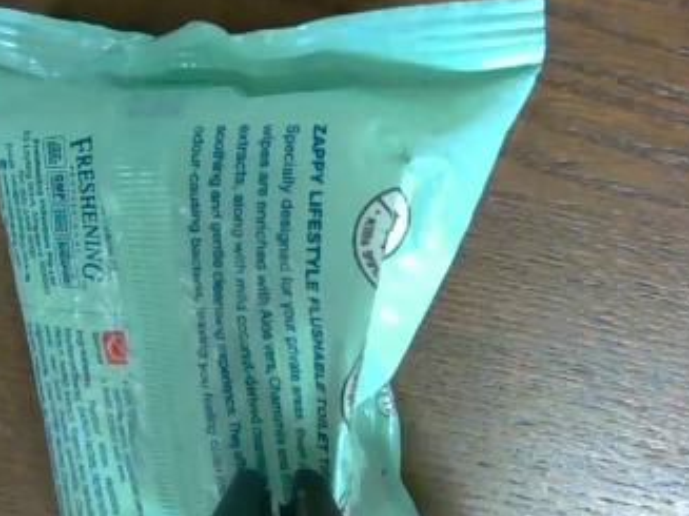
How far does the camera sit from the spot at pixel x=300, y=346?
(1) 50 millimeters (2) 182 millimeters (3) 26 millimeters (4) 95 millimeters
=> (4) 95 millimeters
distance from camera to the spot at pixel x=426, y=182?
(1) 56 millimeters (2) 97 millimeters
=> (2) 97 millimeters
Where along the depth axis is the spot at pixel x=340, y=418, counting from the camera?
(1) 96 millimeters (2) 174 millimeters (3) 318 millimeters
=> (1) 96 millimeters
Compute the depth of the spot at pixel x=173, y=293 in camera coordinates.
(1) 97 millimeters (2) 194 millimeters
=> (1) 97 millimeters
